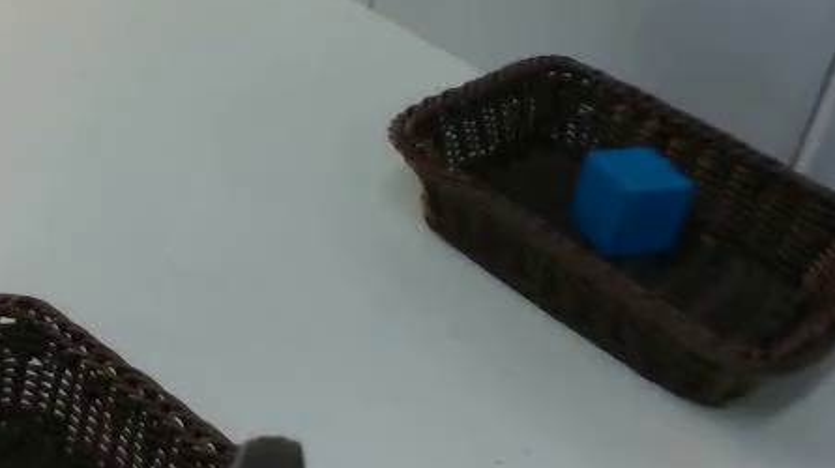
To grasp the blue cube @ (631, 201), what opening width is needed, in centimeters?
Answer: 7.0 centimeters
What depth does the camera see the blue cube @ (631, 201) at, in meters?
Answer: 0.703 meters
